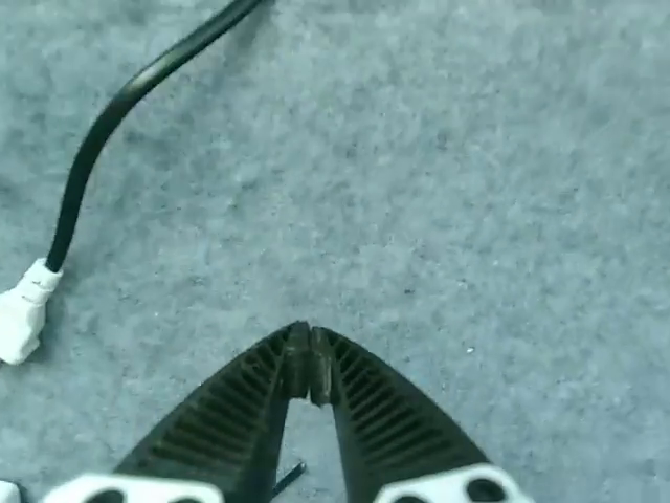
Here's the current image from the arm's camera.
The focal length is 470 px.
I want to know how far the surface at x=15, y=285 is from the camera.
a: 45 centimeters b: 27 centimeters c: 17 centimeters
c

Tell me which of the surface at x=243, y=106 and the surface at x=345, y=303 sits nearer to the lens.
a: the surface at x=243, y=106 b: the surface at x=345, y=303
a

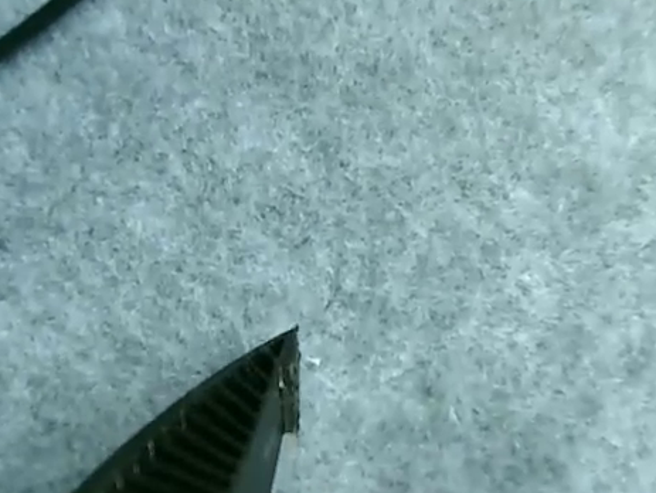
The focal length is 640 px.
I want to know how far the surface at x=408, y=411 is from the camera.
a: 13 centimeters b: 8 centimeters
a

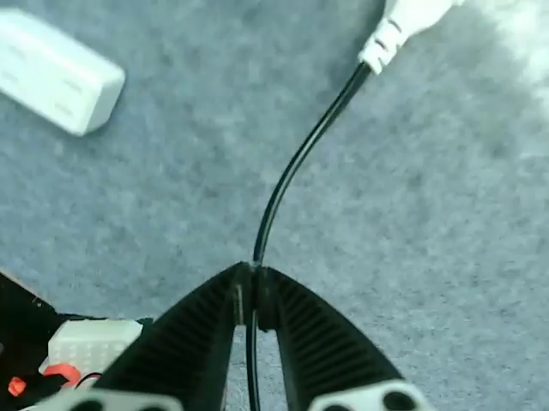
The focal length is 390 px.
I want to know how far the surface at x=319, y=350 is from the camera.
a: 2 centimeters b: 5 centimeters c: 9 centimeters
c

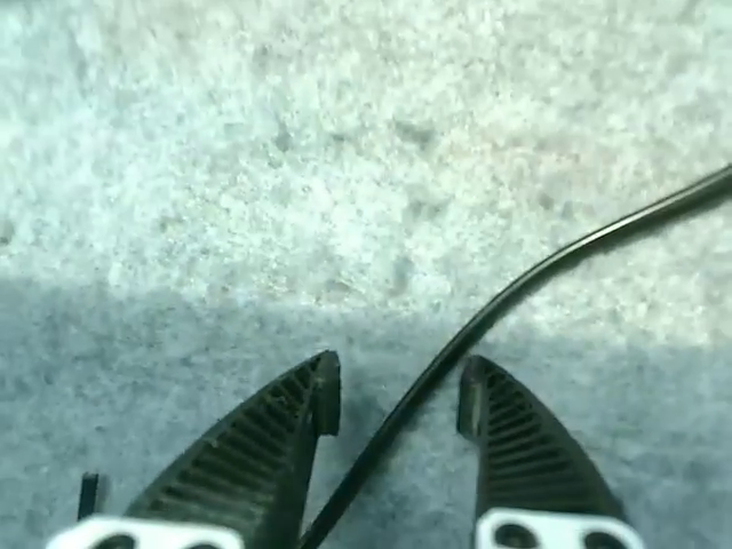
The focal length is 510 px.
I want to know how far the surface at x=241, y=483 is from the camera.
a: 19 centimeters b: 9 centimeters
b

